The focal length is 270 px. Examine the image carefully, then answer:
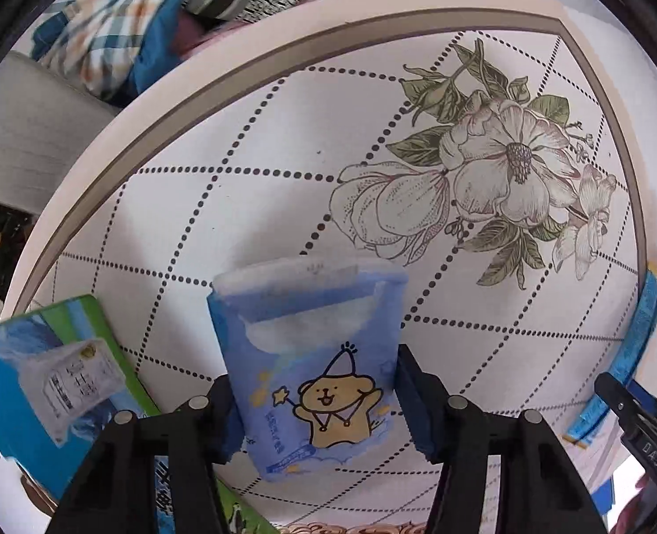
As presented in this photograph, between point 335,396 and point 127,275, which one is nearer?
point 335,396

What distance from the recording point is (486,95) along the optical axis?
0.089 m

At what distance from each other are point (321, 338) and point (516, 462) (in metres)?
0.072

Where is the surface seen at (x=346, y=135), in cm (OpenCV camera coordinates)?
(0.7, -5.2, 9.8)

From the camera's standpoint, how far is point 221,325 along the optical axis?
0.068 m

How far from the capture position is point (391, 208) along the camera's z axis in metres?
0.101

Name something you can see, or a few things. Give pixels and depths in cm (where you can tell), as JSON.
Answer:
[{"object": "floral tablecloth", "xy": [235, 163], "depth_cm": 10.2}, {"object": "grey chair", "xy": [32, 123]}, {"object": "cartoon bear", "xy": [332, 412], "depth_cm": 8.5}]

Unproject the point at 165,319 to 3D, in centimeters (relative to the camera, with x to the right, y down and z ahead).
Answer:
(-8.1, 2.6, 11.6)

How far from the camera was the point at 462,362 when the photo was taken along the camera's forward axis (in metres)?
0.108

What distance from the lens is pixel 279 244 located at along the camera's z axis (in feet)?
0.349

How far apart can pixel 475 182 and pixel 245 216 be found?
96 mm

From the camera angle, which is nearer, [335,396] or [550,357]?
[335,396]

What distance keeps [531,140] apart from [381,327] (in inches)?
4.40

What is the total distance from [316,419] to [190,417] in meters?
0.043

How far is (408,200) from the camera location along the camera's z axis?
0.100 m

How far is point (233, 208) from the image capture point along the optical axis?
0.346 ft

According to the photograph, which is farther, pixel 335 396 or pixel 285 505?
pixel 285 505

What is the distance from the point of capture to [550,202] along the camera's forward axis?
0.308 feet
